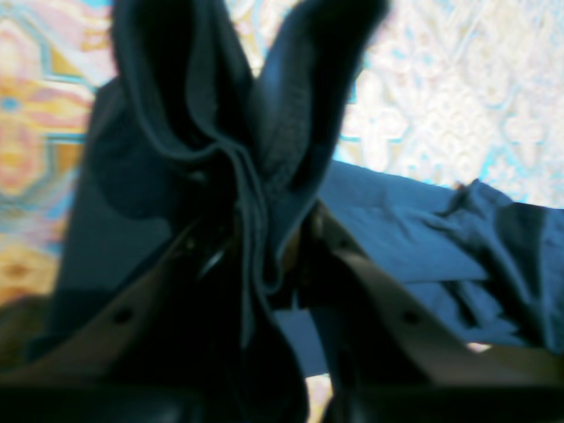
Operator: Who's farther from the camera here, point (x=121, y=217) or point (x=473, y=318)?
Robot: point (x=473, y=318)
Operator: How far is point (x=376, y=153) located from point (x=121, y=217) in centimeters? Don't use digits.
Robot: twenty centimetres
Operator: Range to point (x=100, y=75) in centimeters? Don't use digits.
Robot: seventeen centimetres
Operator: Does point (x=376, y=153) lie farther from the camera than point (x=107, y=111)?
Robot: yes
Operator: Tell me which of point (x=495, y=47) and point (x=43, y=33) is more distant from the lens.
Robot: point (x=495, y=47)
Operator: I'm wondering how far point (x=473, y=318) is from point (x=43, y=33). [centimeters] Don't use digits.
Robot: thirty-five centimetres
